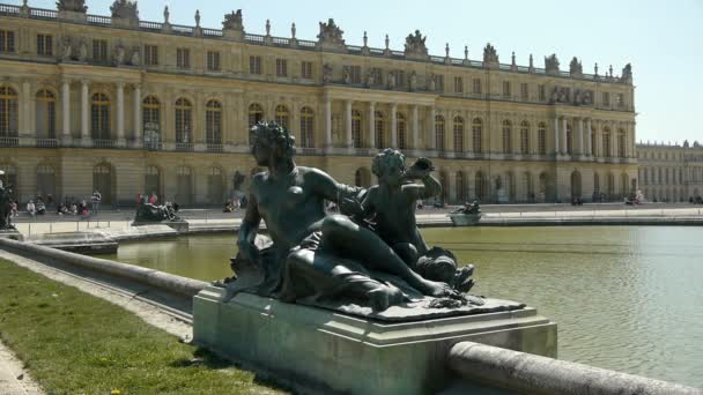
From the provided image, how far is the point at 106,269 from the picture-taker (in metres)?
11.4

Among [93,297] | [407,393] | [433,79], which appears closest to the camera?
[407,393]

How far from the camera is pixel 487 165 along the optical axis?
6719 centimetres

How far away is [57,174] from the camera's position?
4766cm

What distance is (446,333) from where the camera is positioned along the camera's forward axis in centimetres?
415

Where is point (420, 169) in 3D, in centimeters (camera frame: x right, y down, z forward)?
(50, -21, 511)

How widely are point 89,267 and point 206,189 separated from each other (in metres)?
41.9

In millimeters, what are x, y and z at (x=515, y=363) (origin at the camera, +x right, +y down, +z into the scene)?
(874, 887, 3734)

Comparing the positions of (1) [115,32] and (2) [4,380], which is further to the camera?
(1) [115,32]

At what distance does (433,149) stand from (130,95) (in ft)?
88.6

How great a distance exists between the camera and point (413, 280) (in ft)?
15.9

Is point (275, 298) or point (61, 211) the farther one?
point (61, 211)

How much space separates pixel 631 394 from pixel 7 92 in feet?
166

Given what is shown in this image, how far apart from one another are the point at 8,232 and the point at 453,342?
2109 cm

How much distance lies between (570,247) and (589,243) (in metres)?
1.80

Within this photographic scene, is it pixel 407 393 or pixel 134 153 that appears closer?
pixel 407 393

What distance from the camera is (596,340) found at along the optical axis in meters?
7.05

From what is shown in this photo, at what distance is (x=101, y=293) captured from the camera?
1021cm

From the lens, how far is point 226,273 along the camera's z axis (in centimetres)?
1266

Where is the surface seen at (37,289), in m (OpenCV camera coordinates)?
(-4.72, 1.38, 10.52)

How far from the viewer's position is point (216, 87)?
5400 centimetres

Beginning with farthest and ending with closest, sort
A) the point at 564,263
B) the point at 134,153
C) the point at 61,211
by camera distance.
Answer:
the point at 134,153 → the point at 61,211 → the point at 564,263

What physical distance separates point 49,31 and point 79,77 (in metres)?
3.83
